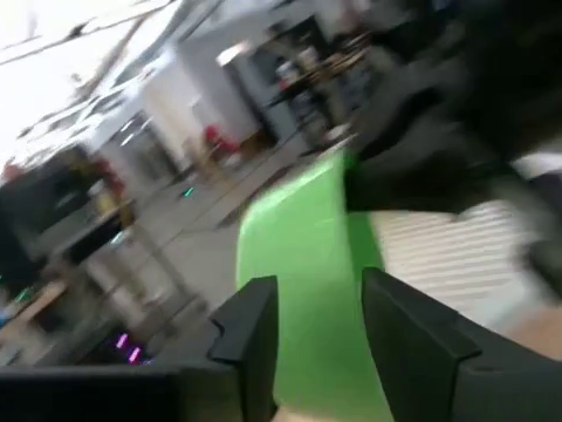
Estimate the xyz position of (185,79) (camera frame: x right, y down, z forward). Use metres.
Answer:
(-1.240, -1.707, 4.920)

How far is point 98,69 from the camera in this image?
4587mm

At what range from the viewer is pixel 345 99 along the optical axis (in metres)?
4.476

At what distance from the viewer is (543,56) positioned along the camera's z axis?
0.515 ft

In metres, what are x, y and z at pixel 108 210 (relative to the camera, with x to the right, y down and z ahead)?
(-1.146, -0.003, 2.504)

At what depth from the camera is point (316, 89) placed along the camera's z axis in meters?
4.399

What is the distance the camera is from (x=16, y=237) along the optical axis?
7.592 ft

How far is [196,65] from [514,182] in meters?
5.246

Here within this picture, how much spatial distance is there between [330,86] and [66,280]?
3374mm

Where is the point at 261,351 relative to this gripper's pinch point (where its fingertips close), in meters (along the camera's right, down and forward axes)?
(-0.014, 0.008, -0.033)

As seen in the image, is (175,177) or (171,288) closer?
(171,288)

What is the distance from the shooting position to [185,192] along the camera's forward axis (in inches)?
206.05

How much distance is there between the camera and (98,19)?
3865 millimetres

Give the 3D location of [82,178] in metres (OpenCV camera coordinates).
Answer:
(-1.283, -0.207, 2.437)

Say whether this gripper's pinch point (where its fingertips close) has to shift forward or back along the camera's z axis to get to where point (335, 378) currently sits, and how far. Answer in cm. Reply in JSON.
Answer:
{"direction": "forward", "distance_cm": 2.6}

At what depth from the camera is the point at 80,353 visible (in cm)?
209.9

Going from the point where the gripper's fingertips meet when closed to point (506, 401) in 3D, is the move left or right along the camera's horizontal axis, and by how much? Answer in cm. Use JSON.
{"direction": "right", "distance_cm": 1.8}

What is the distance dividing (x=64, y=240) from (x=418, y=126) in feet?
8.861

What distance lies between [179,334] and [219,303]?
1.131 ft

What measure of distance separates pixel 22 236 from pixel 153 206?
108.23 inches

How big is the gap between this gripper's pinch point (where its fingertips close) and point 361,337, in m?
0.037

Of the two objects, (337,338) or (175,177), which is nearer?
(337,338)

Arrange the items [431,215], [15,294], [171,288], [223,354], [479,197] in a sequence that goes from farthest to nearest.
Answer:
[171,288] → [15,294] → [431,215] → [479,197] → [223,354]

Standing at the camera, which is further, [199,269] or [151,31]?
[151,31]

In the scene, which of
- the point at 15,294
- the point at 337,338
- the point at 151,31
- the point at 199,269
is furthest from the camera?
the point at 151,31

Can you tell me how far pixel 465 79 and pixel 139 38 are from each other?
17.384ft

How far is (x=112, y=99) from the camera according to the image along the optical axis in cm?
470.1
